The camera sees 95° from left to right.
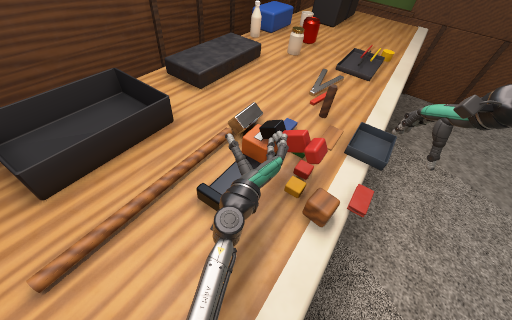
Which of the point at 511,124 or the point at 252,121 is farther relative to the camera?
the point at 252,121

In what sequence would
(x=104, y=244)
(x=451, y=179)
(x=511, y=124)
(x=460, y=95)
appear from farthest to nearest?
(x=460, y=95) → (x=451, y=179) → (x=104, y=244) → (x=511, y=124)

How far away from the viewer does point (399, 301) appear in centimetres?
139.9

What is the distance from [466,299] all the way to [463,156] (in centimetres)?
156.3

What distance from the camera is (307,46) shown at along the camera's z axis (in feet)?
5.042

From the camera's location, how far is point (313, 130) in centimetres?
92.5

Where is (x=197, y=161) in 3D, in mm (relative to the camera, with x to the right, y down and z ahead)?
(-181, 5, 724)

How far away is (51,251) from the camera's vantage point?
1.725ft

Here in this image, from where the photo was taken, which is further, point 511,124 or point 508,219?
point 508,219

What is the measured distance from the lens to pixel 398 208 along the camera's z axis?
6.140ft

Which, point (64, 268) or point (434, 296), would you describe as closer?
point (64, 268)

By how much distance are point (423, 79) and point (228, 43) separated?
294.6cm

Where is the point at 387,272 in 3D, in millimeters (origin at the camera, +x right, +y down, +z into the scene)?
(850, 727, 1511)

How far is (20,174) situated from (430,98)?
3923mm

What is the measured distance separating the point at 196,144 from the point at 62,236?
42.8 centimetres

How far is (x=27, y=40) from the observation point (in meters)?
1.443

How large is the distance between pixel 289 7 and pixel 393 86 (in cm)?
95.5

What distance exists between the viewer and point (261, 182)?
0.441 m

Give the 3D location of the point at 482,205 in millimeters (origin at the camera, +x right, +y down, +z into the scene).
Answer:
(1919, 386, 1980)

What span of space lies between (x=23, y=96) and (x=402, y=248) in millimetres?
2774

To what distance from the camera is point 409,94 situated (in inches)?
126.09

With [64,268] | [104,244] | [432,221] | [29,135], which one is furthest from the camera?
[432,221]

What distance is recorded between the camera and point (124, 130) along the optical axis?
2.329 feet
